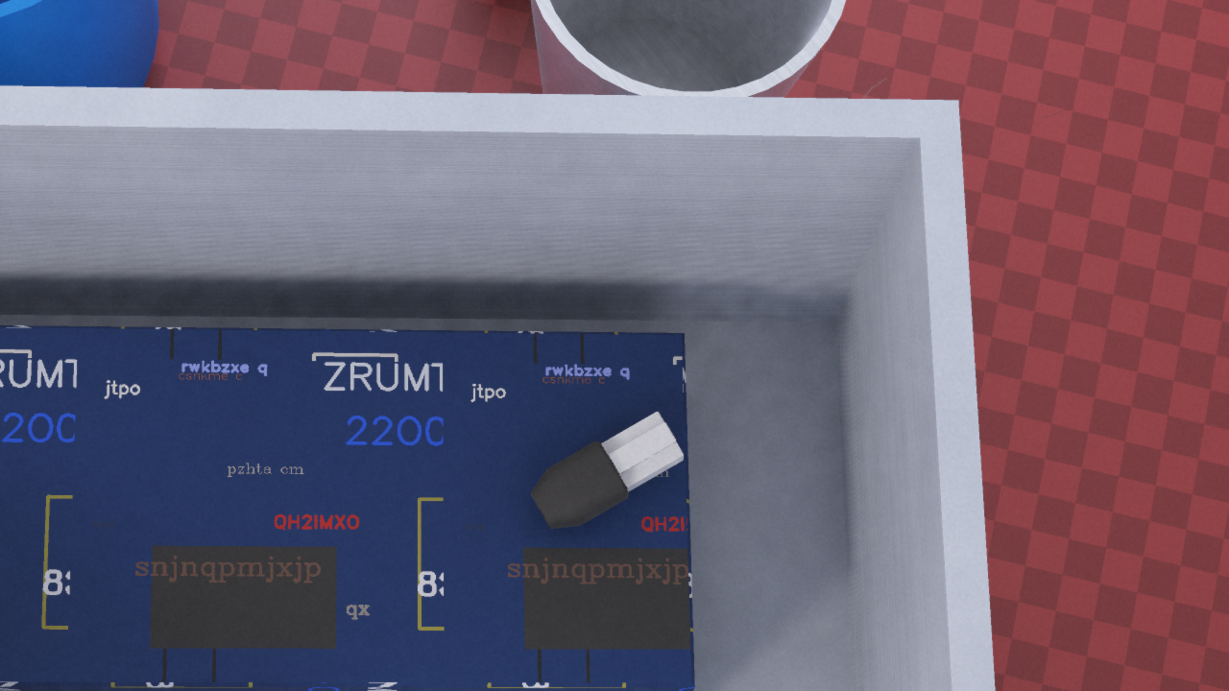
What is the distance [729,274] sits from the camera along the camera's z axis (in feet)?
2.625

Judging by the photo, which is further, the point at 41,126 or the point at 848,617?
the point at 848,617

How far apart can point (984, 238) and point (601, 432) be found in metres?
0.128

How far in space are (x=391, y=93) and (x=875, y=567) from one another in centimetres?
16.0

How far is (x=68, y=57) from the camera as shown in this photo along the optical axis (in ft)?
2.553

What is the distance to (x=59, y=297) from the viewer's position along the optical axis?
0.804m

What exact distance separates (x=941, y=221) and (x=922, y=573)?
0.245 feet

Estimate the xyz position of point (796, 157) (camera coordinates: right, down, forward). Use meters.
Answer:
(0.039, -0.040, 0.732)

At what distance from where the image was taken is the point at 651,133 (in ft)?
2.355

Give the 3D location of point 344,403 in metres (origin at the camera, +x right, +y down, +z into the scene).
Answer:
(-0.062, 0.013, 0.773)

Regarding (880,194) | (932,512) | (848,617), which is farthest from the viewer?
(848,617)

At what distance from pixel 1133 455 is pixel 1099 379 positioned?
0.068ft

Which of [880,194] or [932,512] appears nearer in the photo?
[932,512]

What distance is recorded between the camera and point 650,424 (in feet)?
2.501

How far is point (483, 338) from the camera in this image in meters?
0.781

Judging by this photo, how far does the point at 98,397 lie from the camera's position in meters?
0.768

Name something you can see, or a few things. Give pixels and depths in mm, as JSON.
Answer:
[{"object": "plug", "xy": [605, 473], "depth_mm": 756}]

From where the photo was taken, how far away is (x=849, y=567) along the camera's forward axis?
31.89 inches
